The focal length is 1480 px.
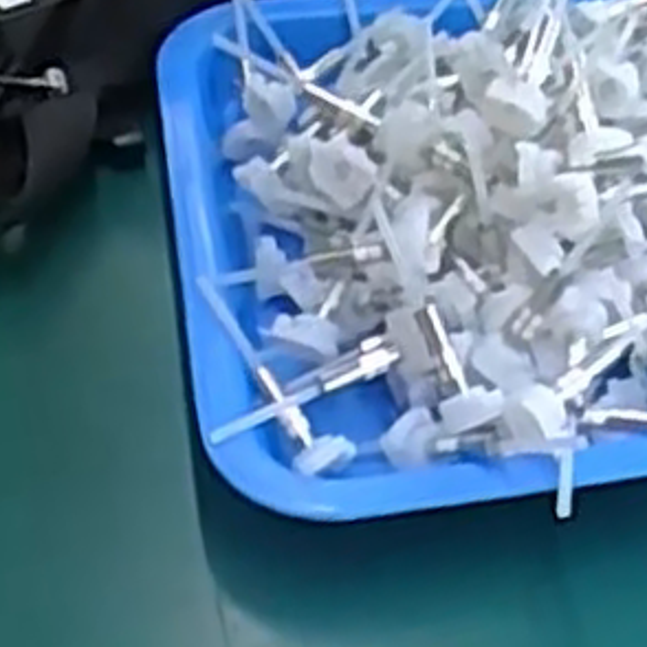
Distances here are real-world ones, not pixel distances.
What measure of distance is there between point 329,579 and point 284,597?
12mm

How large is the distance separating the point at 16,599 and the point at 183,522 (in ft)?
0.15

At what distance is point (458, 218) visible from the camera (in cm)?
42.6

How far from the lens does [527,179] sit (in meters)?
0.41

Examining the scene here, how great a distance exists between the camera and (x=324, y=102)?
456mm

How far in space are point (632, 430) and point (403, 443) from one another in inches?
2.42

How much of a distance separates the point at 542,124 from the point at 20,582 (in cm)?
18.9

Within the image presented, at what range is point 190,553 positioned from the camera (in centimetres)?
41.2

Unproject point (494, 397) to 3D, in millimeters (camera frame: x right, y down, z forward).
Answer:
(45, 19, 393)

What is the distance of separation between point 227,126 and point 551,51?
128 mm

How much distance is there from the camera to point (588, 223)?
390 mm

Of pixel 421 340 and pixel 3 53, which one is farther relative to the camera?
pixel 3 53

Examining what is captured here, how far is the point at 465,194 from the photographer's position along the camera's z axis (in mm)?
424

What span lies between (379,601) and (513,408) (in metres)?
0.06

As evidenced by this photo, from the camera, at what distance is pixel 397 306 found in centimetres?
41.3

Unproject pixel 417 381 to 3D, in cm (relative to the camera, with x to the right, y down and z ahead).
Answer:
(2.6, 1.6, 41.2)

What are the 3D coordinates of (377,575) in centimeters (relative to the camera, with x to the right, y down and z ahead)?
(1.5, 6.6, 39.9)

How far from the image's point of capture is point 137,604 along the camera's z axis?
406 mm

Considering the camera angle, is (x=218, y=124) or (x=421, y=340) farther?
(x=218, y=124)

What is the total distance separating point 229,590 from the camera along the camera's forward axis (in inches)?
15.93
